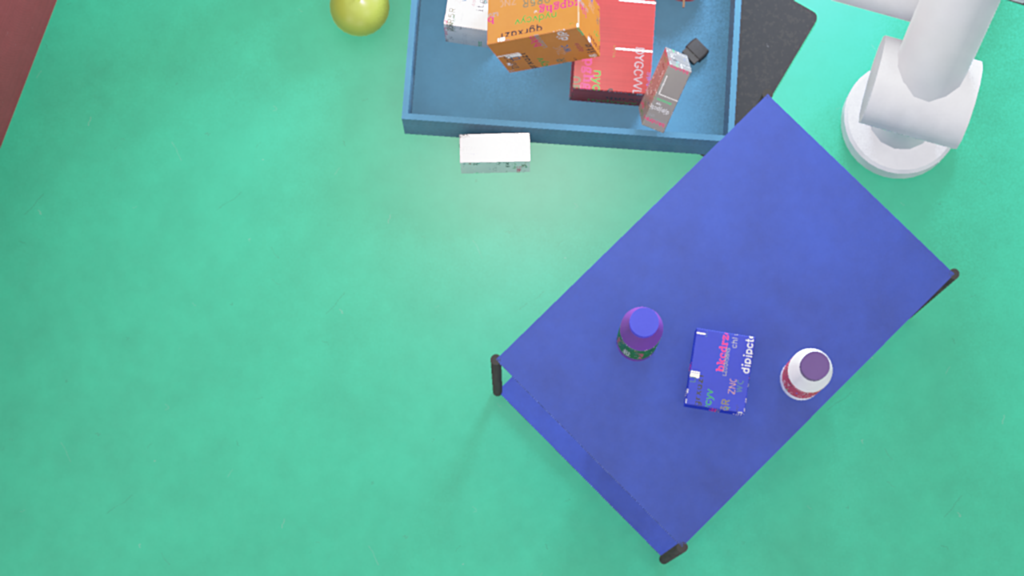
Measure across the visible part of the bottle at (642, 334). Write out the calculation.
Physical size: about 4.3 cm
Edge pixels: (619, 327), (659, 340)
Size in the image = sqrt((659 - 619)^2 + (340 - 327)^2) = 42 px
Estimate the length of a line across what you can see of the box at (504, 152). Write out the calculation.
Physical size: about 8.3 cm
Edge pixels: (460, 154), (529, 152)
Size in the image = sqrt((529 - 460)^2 + (154 - 152)^2) = 69 px
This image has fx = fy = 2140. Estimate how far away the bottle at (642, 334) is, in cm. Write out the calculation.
Distance = focal length * physical size / size in the image = 2140 * 4.3 / 42 = 219.1 cm
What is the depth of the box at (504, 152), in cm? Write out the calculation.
Distance = focal length * physical size / size in the image = 2140 * 8.3 / 69 = 257.4 cm
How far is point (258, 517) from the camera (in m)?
2.575
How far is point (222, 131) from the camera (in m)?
2.657
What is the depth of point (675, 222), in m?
2.348
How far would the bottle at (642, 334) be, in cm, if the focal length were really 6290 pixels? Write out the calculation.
Distance = focal length * physical size / size in the image = 6290 * 4.3 / 42 = 644.0 cm
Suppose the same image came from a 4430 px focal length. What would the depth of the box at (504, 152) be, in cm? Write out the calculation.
Distance = focal length * physical size / size in the image = 4430 * 8.3 / 69 = 532.9 cm
